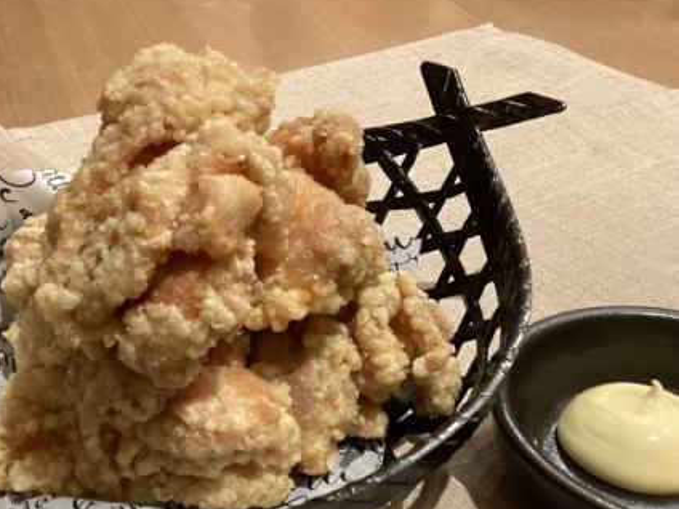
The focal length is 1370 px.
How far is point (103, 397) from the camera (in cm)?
41.5
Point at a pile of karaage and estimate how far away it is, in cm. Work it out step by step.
Location: (204, 304)
Edges: (84, 496), (329, 112)
Size in the image = √((329 − 84)² + (496 − 112)²) = 456 px
Actual size ≈ 14.0 cm
Depth = focal length × actual size ÷ size in the image = 1370 × 14.0 ÷ 456 = 42.1 cm
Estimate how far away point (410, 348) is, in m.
0.464
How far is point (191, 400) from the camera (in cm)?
40.5
